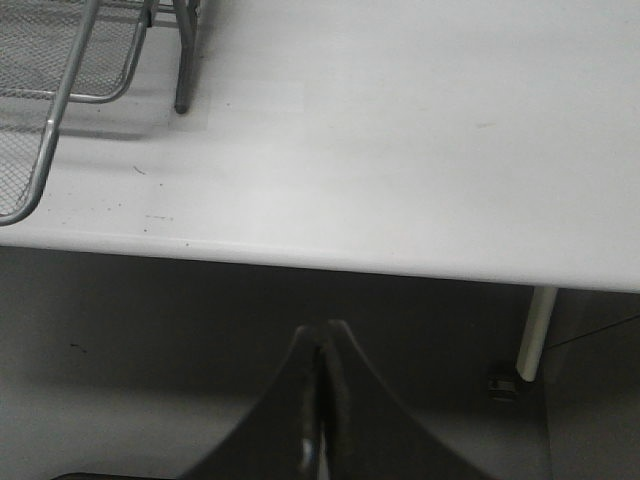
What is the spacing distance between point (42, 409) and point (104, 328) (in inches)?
7.28

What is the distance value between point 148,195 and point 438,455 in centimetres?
33.8

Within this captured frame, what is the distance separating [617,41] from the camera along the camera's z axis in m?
0.436

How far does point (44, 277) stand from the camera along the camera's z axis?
37.66 inches

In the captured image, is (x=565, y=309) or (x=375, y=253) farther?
(x=565, y=309)

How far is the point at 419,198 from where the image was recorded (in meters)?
0.371

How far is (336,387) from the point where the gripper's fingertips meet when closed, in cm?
3.3

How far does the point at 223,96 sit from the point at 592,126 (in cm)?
29.9

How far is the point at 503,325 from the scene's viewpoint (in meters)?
1.014

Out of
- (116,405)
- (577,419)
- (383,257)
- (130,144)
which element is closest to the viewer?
(383,257)

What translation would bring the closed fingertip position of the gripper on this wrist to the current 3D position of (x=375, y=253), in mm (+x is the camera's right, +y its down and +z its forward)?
(39, -14, 237)

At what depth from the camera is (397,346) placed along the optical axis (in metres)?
1.002

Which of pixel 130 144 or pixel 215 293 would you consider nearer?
pixel 130 144

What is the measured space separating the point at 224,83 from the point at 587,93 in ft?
0.987

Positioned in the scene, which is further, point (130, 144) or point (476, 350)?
point (476, 350)

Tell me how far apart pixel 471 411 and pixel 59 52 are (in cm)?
90.2

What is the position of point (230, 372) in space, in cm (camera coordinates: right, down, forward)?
(-17.5, 29.2, 100.1)

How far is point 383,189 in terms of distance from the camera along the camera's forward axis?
0.373m

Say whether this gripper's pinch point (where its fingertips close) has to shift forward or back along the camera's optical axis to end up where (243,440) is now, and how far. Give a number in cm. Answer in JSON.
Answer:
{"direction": "back", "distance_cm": 4.8}

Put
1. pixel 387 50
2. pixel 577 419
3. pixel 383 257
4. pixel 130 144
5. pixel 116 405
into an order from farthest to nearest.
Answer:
pixel 116 405 > pixel 577 419 > pixel 387 50 > pixel 130 144 > pixel 383 257

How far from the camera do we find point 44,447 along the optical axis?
3.109 feet

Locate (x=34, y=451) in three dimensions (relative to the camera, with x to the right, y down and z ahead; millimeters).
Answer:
(-538, 425, 945)

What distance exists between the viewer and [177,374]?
3.274ft

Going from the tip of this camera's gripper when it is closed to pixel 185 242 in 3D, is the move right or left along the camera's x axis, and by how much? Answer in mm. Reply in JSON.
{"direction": "left", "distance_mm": 97}

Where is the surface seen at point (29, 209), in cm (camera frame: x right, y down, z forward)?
(-14.8, -1.0, 25.6)

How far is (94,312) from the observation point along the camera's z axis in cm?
104.2

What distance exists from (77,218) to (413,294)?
2.387ft
